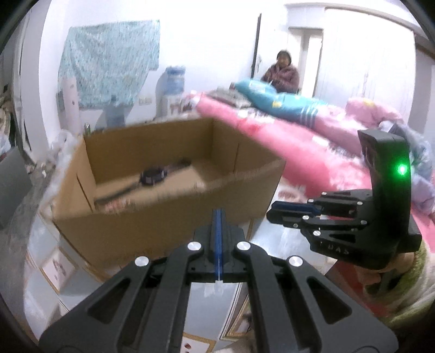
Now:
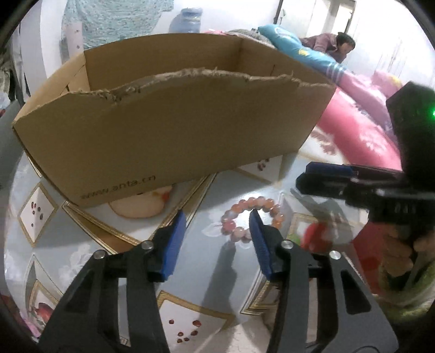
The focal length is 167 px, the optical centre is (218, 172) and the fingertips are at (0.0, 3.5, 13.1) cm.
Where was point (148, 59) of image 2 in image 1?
[139, 148]
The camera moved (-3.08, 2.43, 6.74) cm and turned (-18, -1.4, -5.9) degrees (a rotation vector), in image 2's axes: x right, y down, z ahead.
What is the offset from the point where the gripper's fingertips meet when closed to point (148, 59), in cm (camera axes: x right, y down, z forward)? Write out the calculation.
In image 1: (139, 148)
Lens distortion: too large to triangulate
Estimated depth: about 20.2 cm
Right of the camera: about -11.0 cm
Down from the camera: about -17.9 cm
From the fingertips = (right, down, depth) - fingertips = (-11.0, -17.9, 20.2) - (0.0, 3.5, 13.1) = (-11.0, -21.4, 7.1) cm
Is that point where the fingertips would close? no
